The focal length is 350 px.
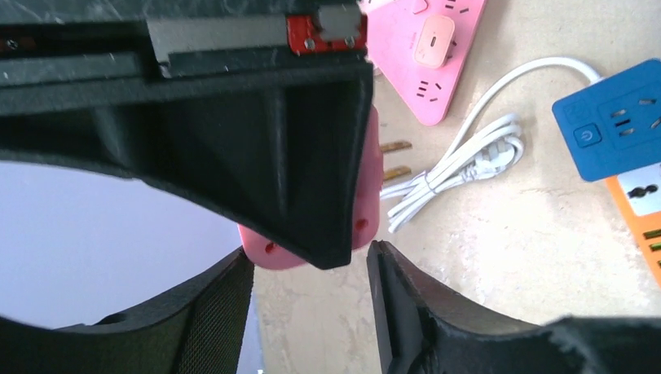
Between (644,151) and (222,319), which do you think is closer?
(222,319)

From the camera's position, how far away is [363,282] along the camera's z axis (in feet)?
1.596

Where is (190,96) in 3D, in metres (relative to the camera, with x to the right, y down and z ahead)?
(-0.031, -0.020, 0.078)

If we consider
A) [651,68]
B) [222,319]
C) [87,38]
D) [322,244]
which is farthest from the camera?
[651,68]

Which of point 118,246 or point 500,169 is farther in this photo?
point 118,246

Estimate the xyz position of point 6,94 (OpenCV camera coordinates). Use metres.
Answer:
(-0.061, -0.017, 0.066)

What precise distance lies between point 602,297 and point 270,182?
0.338m

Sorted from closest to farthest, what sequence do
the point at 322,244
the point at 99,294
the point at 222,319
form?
1. the point at 222,319
2. the point at 322,244
3. the point at 99,294

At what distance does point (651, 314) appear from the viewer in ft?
0.924

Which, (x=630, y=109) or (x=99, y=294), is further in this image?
(x=99, y=294)

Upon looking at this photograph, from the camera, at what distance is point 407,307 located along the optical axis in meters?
0.098

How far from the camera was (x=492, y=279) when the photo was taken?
36.4 cm

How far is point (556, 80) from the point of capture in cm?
30.7

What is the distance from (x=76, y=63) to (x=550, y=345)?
90mm

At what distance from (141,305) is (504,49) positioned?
36.4cm

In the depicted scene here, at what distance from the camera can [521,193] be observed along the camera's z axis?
337mm

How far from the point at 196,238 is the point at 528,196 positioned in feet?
1.769

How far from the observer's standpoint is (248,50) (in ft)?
0.255

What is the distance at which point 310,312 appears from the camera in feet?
1.874

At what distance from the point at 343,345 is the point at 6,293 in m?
0.460

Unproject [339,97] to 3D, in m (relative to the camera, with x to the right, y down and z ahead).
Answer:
(0.002, -0.024, 0.093)

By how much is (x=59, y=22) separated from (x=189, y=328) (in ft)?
0.215

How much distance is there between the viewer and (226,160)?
0.320ft
